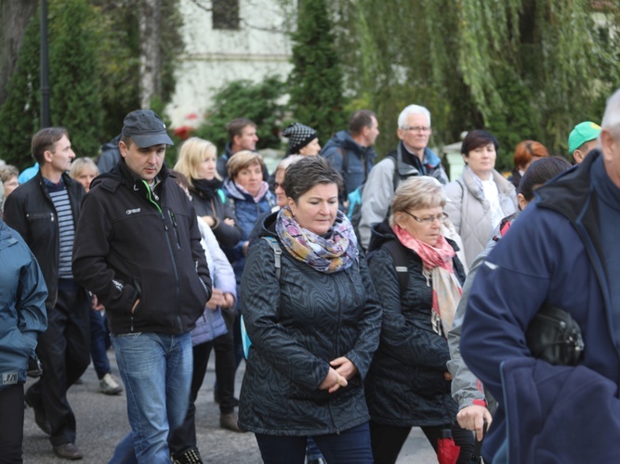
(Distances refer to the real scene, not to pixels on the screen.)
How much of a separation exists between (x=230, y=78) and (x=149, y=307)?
30.1 m

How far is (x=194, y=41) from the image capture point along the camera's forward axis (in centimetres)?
3101

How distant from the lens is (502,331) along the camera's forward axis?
2.84m

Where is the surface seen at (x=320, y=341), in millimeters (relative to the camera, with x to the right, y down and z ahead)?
(47, 512, 4602)

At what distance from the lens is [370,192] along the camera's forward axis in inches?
322

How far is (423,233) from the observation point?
5.12m

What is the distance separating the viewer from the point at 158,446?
5214 millimetres

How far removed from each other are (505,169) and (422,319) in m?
7.87

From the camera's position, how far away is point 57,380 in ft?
22.3

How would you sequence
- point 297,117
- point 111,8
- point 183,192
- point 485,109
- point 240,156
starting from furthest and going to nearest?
point 111,8
point 297,117
point 485,109
point 240,156
point 183,192

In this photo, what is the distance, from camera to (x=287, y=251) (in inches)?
183

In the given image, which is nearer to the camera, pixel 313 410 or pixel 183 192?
pixel 313 410

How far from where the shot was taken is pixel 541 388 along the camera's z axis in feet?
9.00

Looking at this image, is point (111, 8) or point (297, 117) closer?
point (297, 117)

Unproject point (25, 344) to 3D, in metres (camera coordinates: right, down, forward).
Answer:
(-1.47, 0.58, 5.10)

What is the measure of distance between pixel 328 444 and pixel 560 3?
30.1 ft

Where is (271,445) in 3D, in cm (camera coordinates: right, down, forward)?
(-18, 99, 458)

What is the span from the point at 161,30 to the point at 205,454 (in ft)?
59.6

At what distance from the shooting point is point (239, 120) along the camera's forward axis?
32.5ft

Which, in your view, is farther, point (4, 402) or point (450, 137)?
point (450, 137)

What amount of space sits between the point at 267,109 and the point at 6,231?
19410 mm

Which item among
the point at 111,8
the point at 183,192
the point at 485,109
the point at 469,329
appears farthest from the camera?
the point at 111,8

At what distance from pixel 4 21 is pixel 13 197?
355 inches
